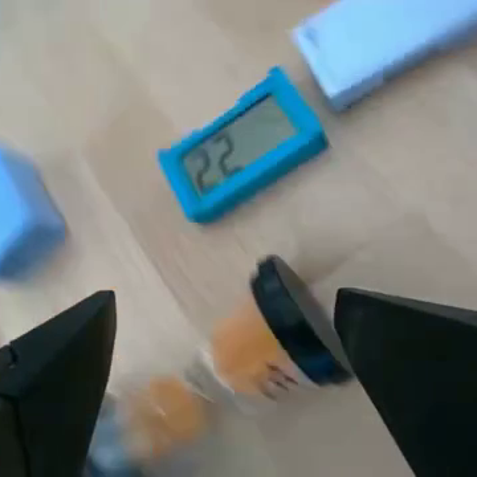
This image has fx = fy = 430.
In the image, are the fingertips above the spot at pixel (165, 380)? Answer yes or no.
Yes.

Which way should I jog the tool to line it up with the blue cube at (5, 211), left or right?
Left.

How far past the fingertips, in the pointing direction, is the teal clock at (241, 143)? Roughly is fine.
8 centimetres.

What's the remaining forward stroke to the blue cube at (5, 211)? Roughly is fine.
10 centimetres.

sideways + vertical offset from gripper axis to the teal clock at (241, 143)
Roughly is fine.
Right 1 centimetre, then up 3 centimetres.

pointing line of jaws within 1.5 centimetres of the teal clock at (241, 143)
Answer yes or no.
No.

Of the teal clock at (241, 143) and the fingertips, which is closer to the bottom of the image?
The fingertips are closer to the bottom edge than the teal clock at (241, 143).

